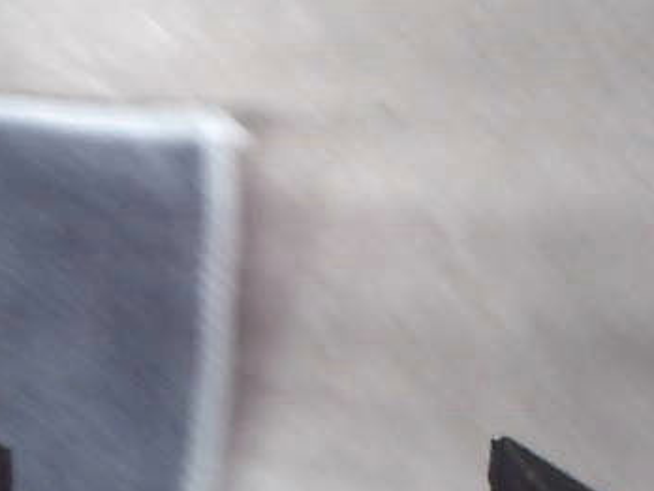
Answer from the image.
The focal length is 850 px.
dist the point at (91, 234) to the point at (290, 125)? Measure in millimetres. 68mm
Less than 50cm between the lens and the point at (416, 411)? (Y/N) Y
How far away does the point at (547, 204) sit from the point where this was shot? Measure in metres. 0.23m
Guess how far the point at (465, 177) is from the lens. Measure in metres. 0.23m
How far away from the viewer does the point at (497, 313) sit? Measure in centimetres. 22cm
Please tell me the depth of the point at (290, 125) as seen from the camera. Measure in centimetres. 25cm
